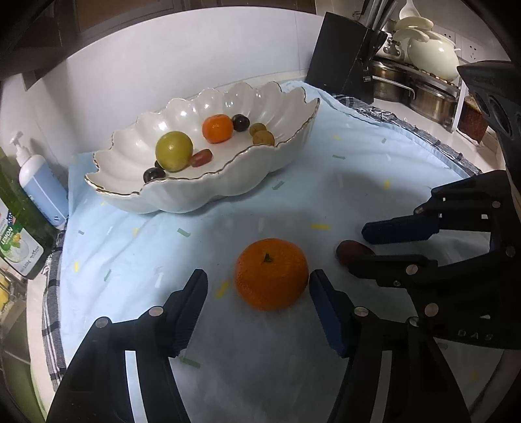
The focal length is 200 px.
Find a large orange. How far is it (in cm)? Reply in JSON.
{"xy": [272, 273], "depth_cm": 10.8}
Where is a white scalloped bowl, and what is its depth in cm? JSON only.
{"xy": [208, 175], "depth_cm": 12.5}
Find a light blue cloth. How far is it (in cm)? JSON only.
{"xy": [325, 182], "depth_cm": 19.4}
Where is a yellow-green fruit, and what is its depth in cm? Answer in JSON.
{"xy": [174, 150], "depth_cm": 20.4}
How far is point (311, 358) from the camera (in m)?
0.099
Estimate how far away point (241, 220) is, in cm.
17.5
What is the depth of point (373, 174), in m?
0.195
